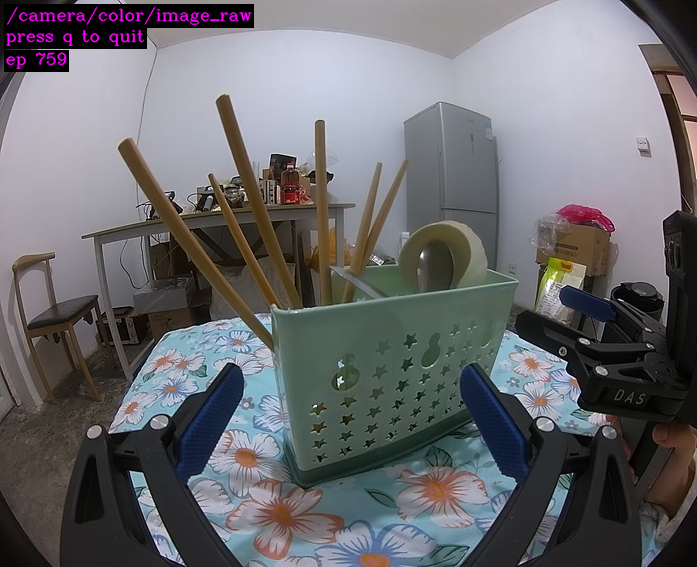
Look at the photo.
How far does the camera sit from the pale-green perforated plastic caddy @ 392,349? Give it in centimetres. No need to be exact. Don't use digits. Fifteen centimetres
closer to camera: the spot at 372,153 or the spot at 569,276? The spot at 569,276
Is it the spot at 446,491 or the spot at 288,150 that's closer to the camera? The spot at 446,491
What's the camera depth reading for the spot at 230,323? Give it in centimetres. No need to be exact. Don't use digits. Forty-two centimetres
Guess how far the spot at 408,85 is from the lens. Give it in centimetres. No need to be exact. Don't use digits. Two hundred nine centimetres
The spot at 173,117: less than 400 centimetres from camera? Yes
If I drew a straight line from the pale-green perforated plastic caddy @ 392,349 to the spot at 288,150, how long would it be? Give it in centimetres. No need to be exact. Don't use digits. Two hundred thirty-one centimetres
